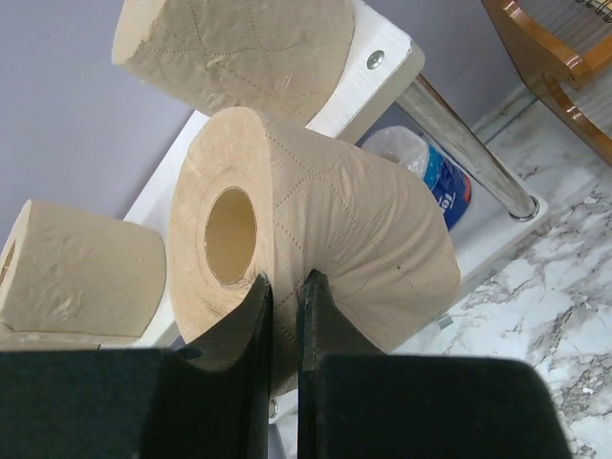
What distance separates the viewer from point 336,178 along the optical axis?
0.141 m

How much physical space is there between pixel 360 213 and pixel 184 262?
9.3cm

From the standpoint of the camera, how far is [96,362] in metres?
0.033

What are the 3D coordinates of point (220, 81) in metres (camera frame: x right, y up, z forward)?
(-0.045, 0.076, 0.187)

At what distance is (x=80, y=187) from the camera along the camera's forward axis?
40.6 centimetres

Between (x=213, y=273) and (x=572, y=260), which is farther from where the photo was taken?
(x=572, y=260)

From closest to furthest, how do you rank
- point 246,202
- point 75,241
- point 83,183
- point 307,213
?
1. point 307,213
2. point 246,202
3. point 75,241
4. point 83,183

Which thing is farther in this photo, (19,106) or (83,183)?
(83,183)

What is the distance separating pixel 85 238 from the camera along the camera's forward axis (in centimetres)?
30.1

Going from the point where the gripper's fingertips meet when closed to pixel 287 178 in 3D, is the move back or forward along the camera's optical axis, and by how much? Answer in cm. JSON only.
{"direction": "back", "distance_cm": 2.4}

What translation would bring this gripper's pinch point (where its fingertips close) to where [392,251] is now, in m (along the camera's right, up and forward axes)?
(0.043, 0.011, 0.011)

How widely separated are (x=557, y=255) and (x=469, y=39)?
26.6 cm

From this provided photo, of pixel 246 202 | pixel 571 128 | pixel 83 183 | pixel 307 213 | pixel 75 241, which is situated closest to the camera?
pixel 307 213

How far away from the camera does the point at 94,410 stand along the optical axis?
3.0 centimetres

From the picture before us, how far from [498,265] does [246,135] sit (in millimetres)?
429

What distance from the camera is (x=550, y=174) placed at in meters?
0.453

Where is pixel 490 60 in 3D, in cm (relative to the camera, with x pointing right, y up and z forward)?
(21.9, 21.1, 45.0)

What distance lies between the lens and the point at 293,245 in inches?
4.74

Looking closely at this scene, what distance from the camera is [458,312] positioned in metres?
0.494

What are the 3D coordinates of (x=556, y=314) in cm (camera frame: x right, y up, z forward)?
(27.8, -8.9, 41.8)

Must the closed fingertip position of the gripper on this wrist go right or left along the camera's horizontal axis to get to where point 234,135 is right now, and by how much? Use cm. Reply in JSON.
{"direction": "left", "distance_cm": 2.3}

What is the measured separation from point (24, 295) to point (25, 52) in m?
0.201

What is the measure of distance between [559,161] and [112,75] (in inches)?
19.56

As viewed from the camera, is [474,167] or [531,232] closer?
[474,167]

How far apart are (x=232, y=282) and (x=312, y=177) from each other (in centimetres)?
5.6

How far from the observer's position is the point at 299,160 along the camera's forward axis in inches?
5.20

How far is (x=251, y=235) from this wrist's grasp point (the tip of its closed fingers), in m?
0.033
